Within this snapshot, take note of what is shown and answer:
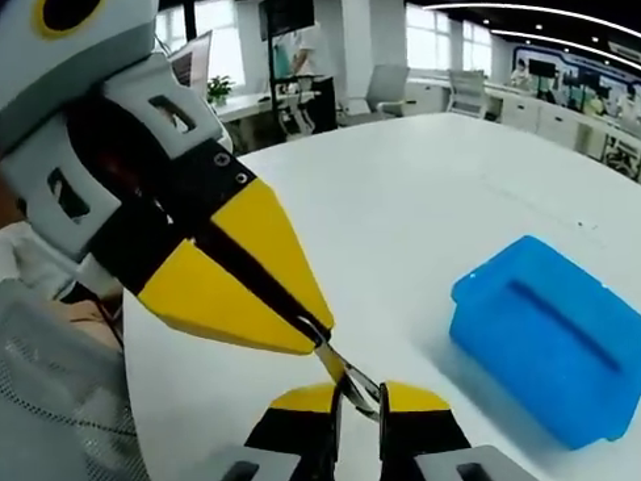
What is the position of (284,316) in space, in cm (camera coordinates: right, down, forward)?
(-1.0, 2.1, 7.5)

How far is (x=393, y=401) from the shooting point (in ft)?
0.26

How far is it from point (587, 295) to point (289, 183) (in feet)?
1.51

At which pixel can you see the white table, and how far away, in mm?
(434, 201), 373 mm

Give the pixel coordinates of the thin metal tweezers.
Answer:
(351,375)

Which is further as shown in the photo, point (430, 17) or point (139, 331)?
point (430, 17)

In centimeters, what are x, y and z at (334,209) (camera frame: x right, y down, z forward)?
(1.9, -4.3, 38.4)

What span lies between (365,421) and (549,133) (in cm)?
252.6

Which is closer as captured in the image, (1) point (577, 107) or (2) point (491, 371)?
(2) point (491, 371)

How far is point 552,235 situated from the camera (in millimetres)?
276

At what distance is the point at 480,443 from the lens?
12.2cm

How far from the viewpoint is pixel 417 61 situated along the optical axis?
3982 millimetres

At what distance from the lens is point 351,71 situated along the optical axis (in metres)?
3.30

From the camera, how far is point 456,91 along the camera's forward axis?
2.21 metres

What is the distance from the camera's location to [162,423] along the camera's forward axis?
15.9 centimetres

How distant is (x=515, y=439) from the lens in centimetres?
11.4

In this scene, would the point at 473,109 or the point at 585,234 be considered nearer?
the point at 585,234

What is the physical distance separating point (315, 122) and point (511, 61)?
210.80 inches

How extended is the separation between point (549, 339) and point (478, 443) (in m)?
0.11

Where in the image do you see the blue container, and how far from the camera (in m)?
(552, 339), 0.165 m
